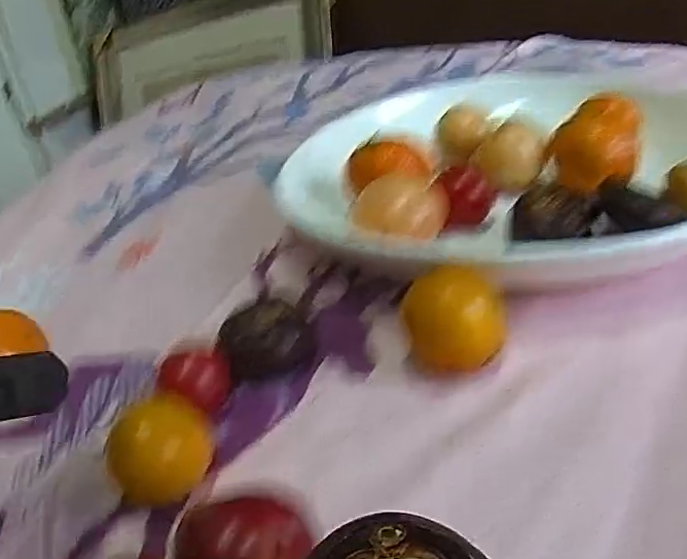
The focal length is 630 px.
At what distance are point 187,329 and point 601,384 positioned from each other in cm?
19.1

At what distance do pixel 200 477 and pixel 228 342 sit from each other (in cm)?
6.3

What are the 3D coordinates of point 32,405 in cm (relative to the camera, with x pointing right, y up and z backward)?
(-9.2, -3.2, -16.9)

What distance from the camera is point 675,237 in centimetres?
21.7

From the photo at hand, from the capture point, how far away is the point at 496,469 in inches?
7.47

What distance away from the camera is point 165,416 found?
0.668 ft

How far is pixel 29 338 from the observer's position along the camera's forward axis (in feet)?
0.60

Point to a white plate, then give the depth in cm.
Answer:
[615, 255], 22.0 cm

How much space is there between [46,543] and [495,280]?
0.20 metres

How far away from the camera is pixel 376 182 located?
296 millimetres

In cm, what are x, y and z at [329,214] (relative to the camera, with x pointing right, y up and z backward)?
(-0.8, 3.4, -33.4)

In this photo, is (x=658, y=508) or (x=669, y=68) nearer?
(x=658, y=508)

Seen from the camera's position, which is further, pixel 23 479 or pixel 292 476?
pixel 23 479

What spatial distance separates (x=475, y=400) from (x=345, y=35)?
1200 millimetres

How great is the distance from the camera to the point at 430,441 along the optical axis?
0.21m

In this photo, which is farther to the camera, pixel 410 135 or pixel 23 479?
pixel 410 135

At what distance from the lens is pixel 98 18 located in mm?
1551

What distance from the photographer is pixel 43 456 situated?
0.829ft

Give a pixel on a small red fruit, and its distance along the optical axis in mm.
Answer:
(194,378), 231 mm
